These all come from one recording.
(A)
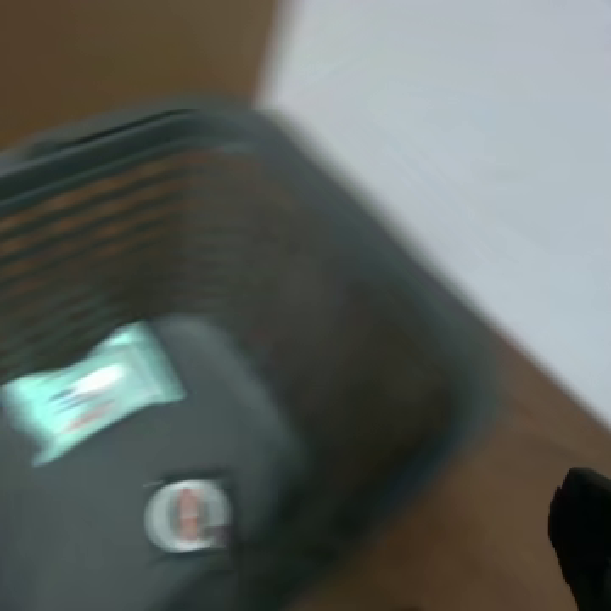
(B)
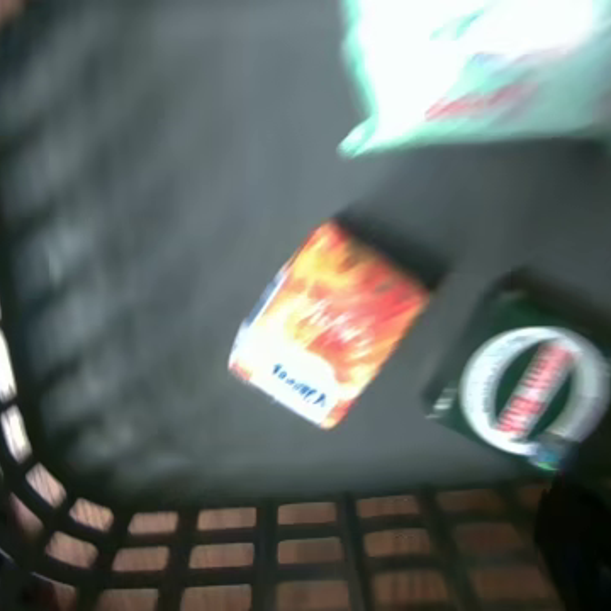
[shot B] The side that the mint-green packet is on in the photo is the right.
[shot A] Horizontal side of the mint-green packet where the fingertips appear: right
